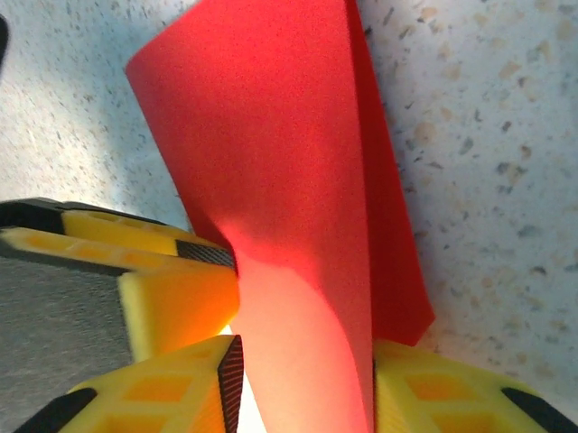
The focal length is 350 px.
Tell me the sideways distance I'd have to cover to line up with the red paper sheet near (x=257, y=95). About 1.1 cm to the left, I think.
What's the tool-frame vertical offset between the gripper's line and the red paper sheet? Around 6.0 cm up, I think.
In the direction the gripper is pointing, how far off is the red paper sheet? Around 3.5 cm forward.
